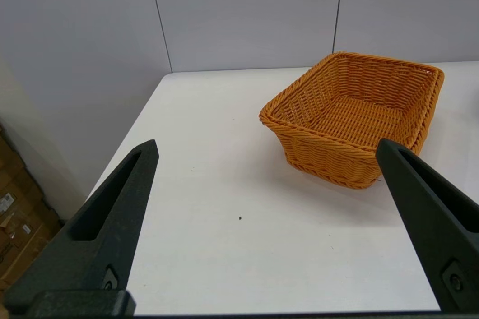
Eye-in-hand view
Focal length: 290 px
**Question:** Grasp planning: width of the orange basket? Give it in centimeters.
**Answer:** 20.2 cm.

**Question:** Find the depth of the orange basket. Give it in centimeters.
**Answer:** 55.9 cm.

